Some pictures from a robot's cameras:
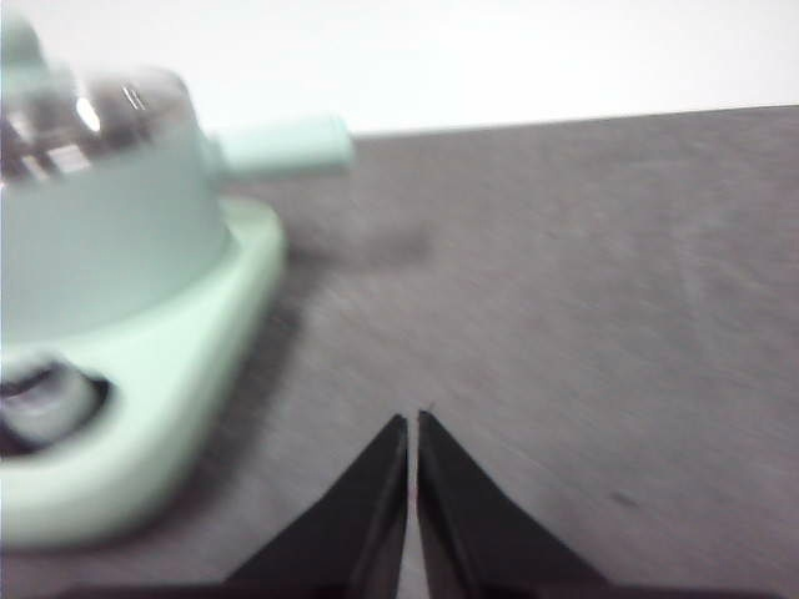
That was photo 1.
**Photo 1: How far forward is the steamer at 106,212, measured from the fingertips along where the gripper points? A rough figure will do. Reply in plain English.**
The gripper's remaining advance to be level with the steamer at 106,212 is 16 cm.

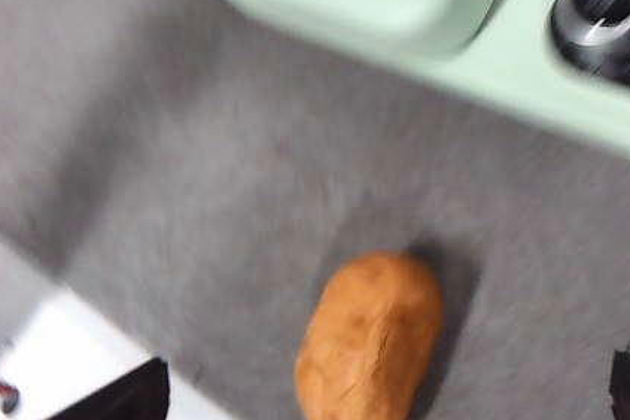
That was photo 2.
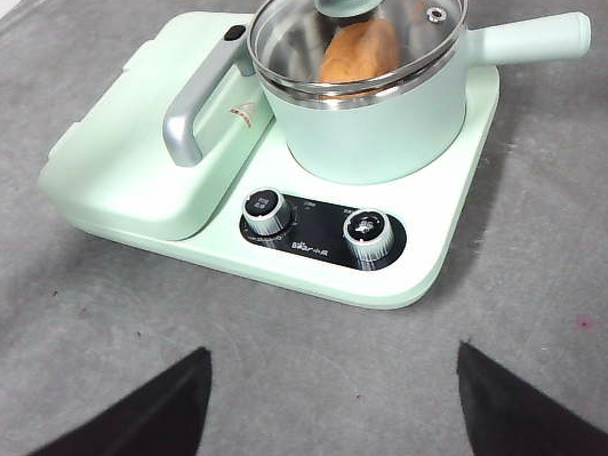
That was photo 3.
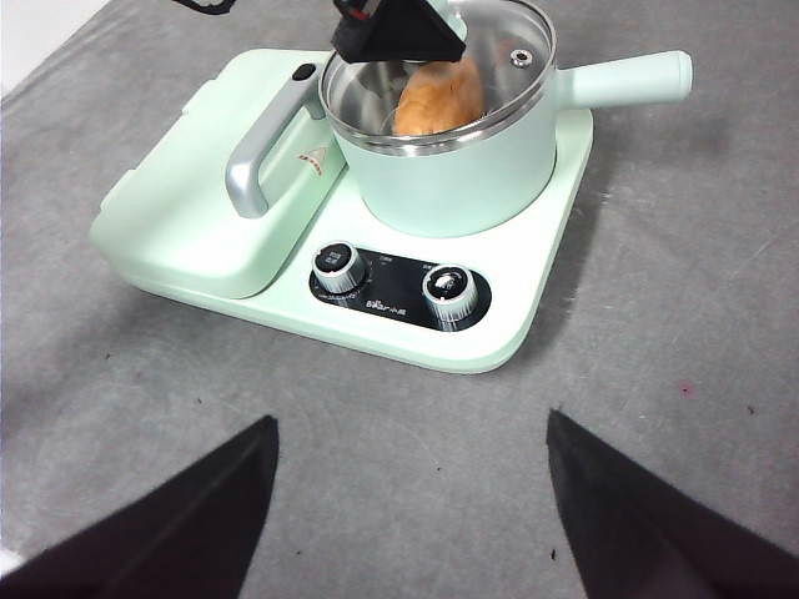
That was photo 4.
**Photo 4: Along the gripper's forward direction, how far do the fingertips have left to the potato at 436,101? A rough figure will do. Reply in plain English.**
Counting only the direction the gripper points, the potato at 436,101 is ahead of the jaw tips by 28 cm.

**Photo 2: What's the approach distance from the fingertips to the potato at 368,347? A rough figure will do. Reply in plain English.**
For the fingertips to be even with the potato at 368,347, the arm must advance 14 cm.

